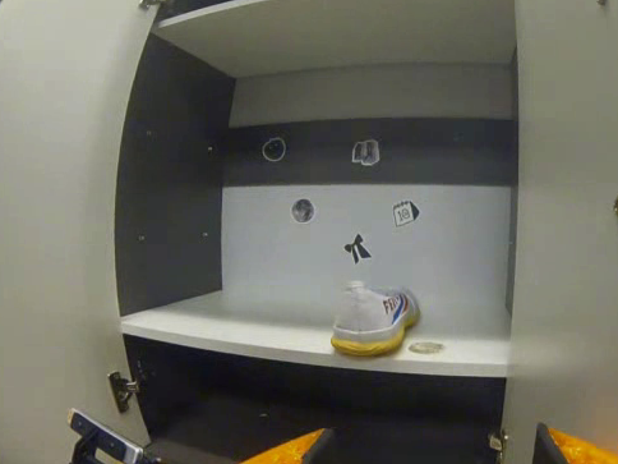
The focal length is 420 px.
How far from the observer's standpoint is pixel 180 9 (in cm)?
52.7

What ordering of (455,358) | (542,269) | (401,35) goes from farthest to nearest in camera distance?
1. (401,35)
2. (455,358)
3. (542,269)

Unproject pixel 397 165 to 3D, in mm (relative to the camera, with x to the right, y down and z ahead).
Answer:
(139, -123, 643)

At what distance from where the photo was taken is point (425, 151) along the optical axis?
0.626 meters

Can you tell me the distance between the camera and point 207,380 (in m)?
0.634

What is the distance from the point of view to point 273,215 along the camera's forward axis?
0.717 m

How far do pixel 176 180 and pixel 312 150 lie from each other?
9.24 inches

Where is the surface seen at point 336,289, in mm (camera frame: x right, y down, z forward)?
(45, 109, 680)

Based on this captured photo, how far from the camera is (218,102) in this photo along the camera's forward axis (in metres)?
0.707

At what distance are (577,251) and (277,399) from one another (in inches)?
23.32

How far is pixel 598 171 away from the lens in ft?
0.439

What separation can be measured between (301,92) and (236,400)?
0.602 metres

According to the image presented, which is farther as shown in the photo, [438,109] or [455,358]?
[438,109]

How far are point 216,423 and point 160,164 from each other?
1.415 ft

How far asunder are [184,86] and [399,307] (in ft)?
1.671

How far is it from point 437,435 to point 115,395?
1.410 ft

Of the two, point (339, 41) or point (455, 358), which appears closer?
point (455, 358)

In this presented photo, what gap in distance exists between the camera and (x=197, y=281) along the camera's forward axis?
26.82 inches

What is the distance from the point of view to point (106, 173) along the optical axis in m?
0.479

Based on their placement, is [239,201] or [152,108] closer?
[152,108]

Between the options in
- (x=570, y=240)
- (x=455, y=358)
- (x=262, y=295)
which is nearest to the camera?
(x=570, y=240)

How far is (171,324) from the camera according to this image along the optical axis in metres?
0.506

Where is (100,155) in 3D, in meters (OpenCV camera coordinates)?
(-0.274, -0.111, 0.465)
